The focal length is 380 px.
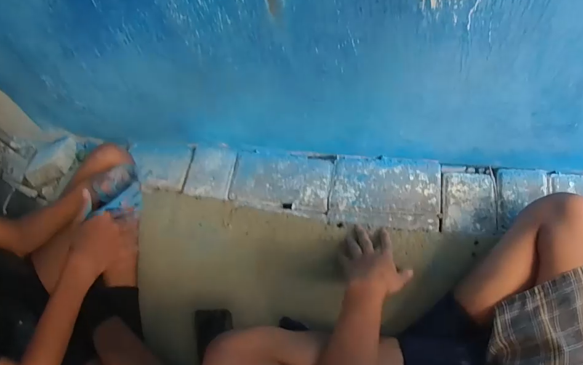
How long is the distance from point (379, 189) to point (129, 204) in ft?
1.519

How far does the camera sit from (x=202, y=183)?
81.1cm

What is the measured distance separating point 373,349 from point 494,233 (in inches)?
13.58

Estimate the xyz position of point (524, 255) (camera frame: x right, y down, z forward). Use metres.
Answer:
(0.342, 0.119, 0.483)

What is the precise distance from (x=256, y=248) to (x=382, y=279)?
0.896ft

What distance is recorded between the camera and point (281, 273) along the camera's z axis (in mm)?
673

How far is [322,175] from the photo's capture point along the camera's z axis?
2.464ft

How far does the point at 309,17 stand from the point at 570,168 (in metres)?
0.586

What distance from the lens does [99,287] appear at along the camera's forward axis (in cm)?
71.7

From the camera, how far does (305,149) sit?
2.553ft

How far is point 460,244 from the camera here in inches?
24.50

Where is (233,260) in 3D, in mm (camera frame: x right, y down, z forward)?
(-114, 146, 701)

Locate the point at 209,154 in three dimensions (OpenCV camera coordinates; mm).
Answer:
(-187, -60, 836)

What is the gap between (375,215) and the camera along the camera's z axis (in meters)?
0.692

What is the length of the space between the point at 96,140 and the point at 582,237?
3.733 ft

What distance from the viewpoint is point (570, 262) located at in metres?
0.424

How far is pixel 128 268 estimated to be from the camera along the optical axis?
0.709 meters
